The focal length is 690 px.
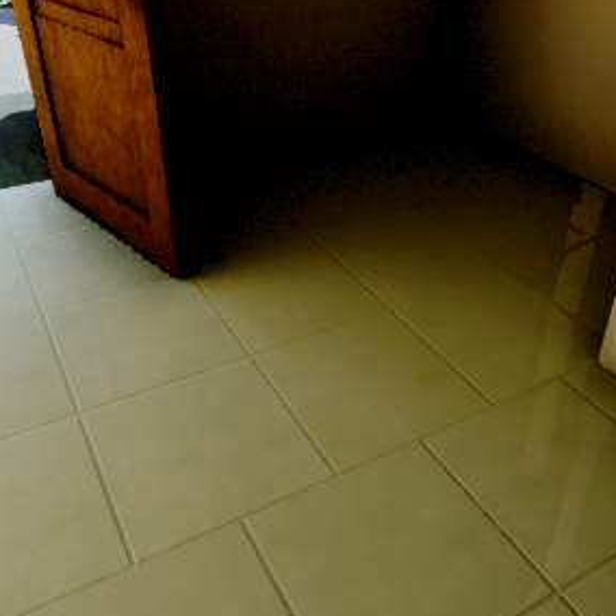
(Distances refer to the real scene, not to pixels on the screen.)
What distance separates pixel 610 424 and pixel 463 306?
0.62m

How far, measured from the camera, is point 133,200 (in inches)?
98.6

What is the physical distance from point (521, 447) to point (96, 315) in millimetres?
1370

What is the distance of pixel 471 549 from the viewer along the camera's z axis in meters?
1.55

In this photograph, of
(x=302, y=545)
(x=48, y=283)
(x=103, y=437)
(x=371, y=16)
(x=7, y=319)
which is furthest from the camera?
(x=371, y=16)

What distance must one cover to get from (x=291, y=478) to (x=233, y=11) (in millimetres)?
2174

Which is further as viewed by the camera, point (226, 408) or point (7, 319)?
point (7, 319)

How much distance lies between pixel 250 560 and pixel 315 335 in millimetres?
802

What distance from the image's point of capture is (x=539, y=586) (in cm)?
147

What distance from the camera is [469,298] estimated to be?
233 centimetres

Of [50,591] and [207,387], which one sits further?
[207,387]

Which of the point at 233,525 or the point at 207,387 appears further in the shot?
the point at 207,387

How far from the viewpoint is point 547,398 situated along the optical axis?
1930 millimetres

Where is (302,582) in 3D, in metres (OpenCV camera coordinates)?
(-0.01, 0.57, 1.50)

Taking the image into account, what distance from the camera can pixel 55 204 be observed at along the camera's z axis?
2929mm

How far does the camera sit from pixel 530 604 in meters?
1.44

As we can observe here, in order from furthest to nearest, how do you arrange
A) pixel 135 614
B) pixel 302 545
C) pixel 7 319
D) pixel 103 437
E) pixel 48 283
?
pixel 48 283
pixel 7 319
pixel 103 437
pixel 302 545
pixel 135 614

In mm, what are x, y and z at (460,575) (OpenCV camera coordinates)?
(330, 565, 1496)

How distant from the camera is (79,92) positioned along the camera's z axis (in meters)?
2.48

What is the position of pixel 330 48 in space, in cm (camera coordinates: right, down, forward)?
(12, -127, 333)

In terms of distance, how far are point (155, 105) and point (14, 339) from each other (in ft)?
2.75

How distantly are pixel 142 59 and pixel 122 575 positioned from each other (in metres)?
1.40

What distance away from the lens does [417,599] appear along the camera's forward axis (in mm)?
1455
